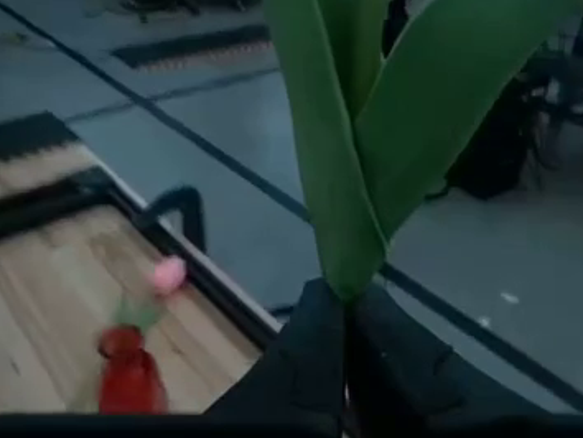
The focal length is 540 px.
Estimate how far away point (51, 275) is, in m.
0.629
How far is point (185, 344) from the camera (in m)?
0.557
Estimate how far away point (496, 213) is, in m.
2.259
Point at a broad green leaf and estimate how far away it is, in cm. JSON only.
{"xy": [489, 15], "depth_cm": 10.2}
